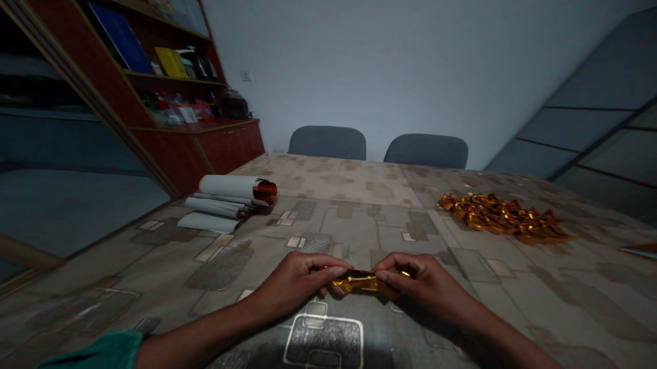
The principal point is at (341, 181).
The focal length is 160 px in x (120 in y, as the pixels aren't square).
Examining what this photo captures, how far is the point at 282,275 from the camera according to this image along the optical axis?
193 mm

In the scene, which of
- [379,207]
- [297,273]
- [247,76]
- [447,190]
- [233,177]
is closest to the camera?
[297,273]

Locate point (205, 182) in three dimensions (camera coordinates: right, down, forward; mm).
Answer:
(-291, 2, 346)

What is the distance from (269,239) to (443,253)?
13.83 inches

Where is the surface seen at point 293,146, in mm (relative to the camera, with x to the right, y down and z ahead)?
(-248, -249, 843)

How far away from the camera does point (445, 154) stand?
0.79 meters

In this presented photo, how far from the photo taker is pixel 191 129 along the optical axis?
1212 mm

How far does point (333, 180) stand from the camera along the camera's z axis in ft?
1.89

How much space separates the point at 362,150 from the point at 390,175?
29.5 centimetres

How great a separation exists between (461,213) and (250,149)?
67.41 inches

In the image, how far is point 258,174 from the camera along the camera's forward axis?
577mm

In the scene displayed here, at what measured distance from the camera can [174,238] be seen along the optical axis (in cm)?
31.3

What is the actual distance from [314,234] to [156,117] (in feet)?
4.84

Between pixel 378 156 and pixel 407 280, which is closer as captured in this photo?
pixel 407 280

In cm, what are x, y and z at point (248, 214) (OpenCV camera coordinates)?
(-20.7, 9.4, 36.1)

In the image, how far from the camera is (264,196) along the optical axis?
0.41 meters

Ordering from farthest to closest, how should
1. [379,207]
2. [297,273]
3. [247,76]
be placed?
1. [247,76]
2. [379,207]
3. [297,273]

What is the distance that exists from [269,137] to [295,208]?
61.85 inches

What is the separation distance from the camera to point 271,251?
30.3 centimetres

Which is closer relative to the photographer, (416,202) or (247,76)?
(416,202)

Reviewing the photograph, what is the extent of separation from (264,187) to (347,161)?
0.45 m

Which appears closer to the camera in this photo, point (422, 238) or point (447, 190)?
point (422, 238)

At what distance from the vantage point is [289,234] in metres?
0.34
